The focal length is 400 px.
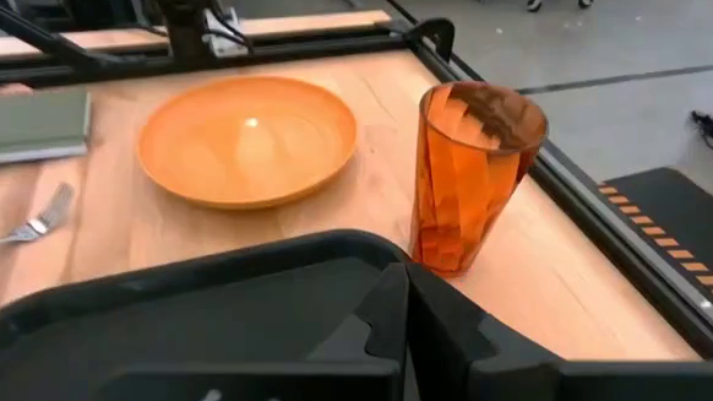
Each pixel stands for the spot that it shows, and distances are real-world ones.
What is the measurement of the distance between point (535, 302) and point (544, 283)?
24mm

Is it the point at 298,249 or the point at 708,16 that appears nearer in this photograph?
the point at 298,249

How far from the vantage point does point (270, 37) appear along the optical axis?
656 millimetres

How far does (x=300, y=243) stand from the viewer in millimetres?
353

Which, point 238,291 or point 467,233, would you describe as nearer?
point 467,233

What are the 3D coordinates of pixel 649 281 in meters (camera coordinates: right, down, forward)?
(0.264, 0.073, 0.345)

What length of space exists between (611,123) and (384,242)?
2200 mm

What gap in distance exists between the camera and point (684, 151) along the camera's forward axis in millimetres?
1910

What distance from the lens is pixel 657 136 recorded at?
1.98 metres

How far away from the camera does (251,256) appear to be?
0.34 m

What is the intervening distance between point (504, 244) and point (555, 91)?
7.304 feet

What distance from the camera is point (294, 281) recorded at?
0.34 metres

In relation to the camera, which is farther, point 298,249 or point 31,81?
point 31,81

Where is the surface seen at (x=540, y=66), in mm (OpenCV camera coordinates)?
(1160, -839, 2468)

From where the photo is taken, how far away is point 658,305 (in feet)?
1.12

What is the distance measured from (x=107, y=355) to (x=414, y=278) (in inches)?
11.69

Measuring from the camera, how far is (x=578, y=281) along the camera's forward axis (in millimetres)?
356

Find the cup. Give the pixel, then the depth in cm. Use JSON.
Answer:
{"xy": [475, 172], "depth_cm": 26.0}
